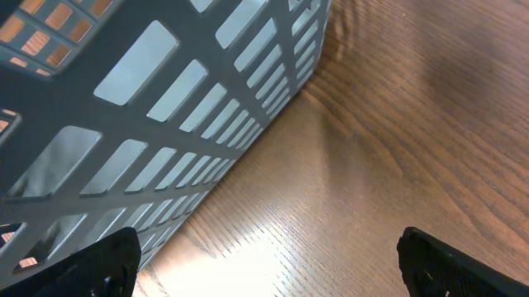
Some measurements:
What is the two-direction offset between the gripper axis and the grey basket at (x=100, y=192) (cm)? 6.2cm left, then 1.3cm up
Checking: how far is the grey basket from my camera right now (cm)? 10.1cm
